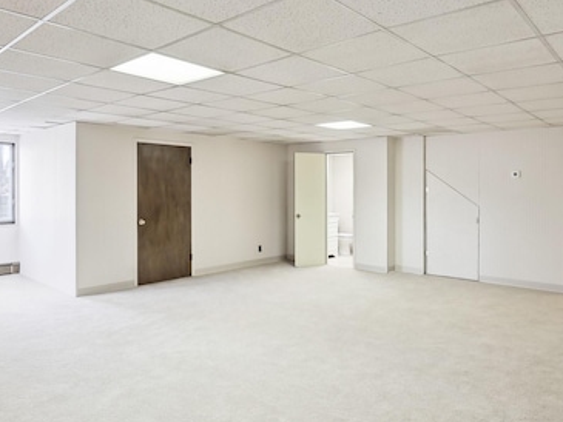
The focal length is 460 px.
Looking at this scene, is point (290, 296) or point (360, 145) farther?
point (360, 145)

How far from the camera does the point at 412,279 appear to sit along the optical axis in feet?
24.0

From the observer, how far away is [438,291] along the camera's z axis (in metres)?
6.47

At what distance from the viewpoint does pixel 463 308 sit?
5.57 meters

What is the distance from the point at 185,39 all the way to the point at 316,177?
6203 mm

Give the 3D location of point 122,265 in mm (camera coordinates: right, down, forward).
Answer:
(-2315, 797, 6717)

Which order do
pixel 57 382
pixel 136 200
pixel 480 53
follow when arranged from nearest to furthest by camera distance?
pixel 480 53 → pixel 57 382 → pixel 136 200

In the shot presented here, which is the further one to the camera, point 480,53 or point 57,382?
point 57,382

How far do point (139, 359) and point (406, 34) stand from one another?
3307 millimetres

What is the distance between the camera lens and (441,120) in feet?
19.4

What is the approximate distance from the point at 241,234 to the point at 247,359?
182 inches

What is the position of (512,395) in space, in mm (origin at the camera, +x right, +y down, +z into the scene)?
(1660, 1319, 3248)

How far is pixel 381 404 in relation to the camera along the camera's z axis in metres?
3.12

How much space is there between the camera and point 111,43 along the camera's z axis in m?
2.83

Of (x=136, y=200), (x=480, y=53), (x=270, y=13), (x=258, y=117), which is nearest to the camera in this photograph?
(x=270, y=13)

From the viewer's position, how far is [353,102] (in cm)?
464

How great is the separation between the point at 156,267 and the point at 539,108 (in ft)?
18.5

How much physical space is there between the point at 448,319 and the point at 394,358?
1459mm

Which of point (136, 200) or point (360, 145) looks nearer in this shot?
point (136, 200)

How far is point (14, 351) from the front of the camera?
165 inches

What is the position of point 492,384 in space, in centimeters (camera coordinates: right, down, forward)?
(160, 131, 343)

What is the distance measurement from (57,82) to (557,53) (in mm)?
3827

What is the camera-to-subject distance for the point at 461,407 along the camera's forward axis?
121 inches
